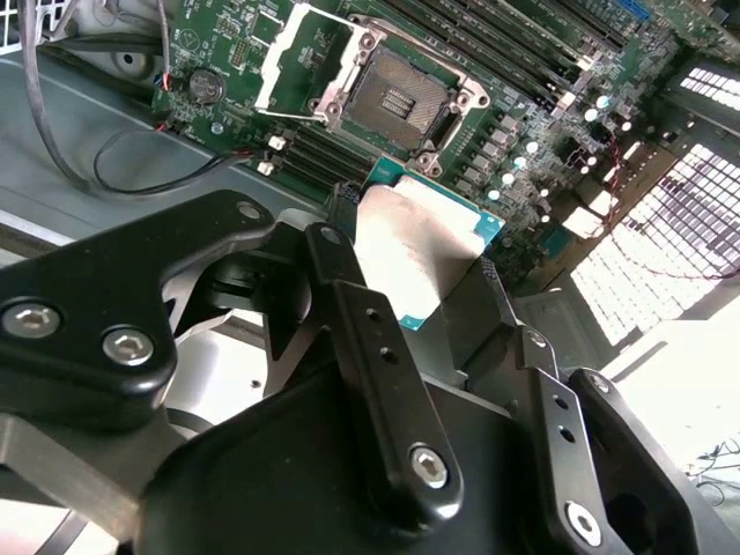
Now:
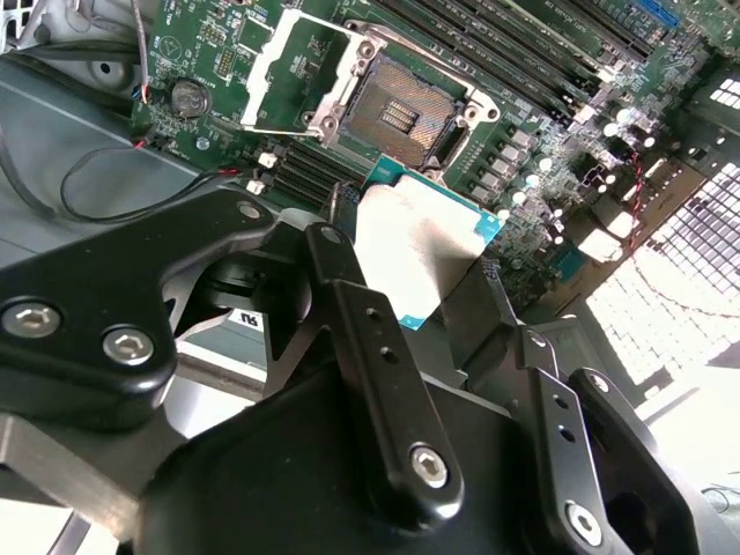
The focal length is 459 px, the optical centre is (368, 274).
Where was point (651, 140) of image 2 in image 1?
[628, 125]
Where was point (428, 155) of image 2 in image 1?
[424, 139]
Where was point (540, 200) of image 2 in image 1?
[528, 181]
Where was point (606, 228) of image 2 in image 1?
[588, 206]
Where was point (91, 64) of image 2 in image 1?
[116, 55]
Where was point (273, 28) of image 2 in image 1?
[283, 21]
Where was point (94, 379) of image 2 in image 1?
on the gripper
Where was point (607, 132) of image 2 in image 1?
[588, 117]
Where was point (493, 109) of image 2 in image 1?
[483, 96]
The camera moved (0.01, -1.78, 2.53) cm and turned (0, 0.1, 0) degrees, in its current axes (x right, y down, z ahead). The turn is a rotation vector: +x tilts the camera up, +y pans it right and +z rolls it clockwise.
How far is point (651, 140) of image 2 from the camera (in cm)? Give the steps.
In image 1: (628, 125)
Lens distortion: small
With the camera's turn undone = (628, 125) rotated by (0, -0.1, 0) degrees = (627, 125)
Parallax in x = 627 − 651 = -24 px
Pixels from centre = 627 − 368 = 259 px
Depth = (focal length × move right − pixels from centre × move ahead) ÷ parallax = (459 × 0.01 − 259 × 2.53) ÷ (-24) = (4.59 − 655.27) ÷ (-24) = -650.68 ÷ (-24) = 27.1 cm
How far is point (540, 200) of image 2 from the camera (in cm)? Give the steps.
In image 1: (528, 181)
Lens distortion: small
With the camera's turn undone = (528, 181) rotated by (0, -0.1, 0) degrees = (527, 181)
Parallax in y = 181 − 200 = -19 px
Pixels from centre = 181 − 274 = -93 px
Depth = (focal length × move down − pixels from centre × move ahead) ÷ parallax = (459 × (-1.78) − (-93) × 2.53) ÷ (-19) = (-817.02 − (-235.29)) ÷ (-19) = -581.73 ÷ (-19) = 30.6 cm
